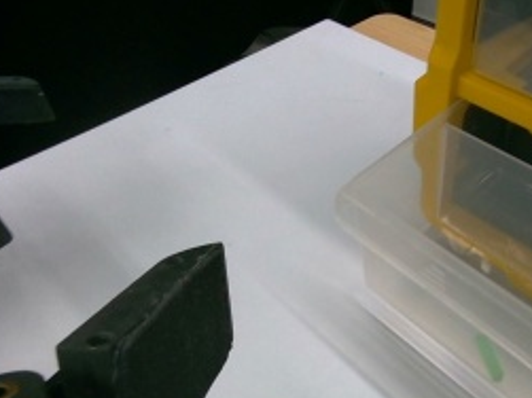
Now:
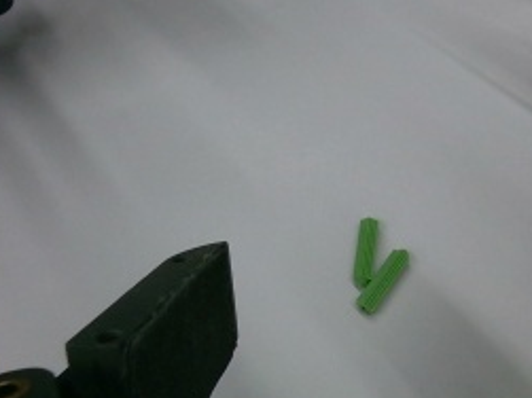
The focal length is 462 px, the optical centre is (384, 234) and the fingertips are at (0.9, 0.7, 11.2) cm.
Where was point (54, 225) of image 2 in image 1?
out of view
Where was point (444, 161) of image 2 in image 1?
out of view
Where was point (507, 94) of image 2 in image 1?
[331, 348]
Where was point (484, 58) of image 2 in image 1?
[317, 314]
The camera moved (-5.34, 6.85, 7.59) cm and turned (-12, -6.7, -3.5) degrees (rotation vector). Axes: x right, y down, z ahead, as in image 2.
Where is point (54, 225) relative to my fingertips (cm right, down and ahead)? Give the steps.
Same point in image 1: out of view, so can't triangulate
Depth ≈ 18.6 cm
Right of the camera ≈ -13.5 cm
Down from the camera ≈ -0.4 cm
From the fingertips = (right, down, depth) - fingertips = (-13.5, -0.4, 18.6) - (0.9, 0.7, 11.2) = (-14.4, -1.1, 7.4) cm
Between the fingers? no
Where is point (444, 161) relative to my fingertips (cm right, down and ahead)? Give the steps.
Same point in image 1: out of view, so can't triangulate
Depth ≈ 18.3 cm
Right of the camera = (x - centre x) * depth / focal length = (444 - 384) * 18.3 / 462 = 2.4 cm
Down from the camera = (y - centre y) * depth / focal length = (161 - 234) * 18.3 / 462 = -2.9 cm
From the fingertips = (right, down, depth) - fingertips = (2.4, -2.9, 18.3) - (0.9, 0.7, 11.2) = (1.5, -3.6, 7.1) cm
Between the fingers? no
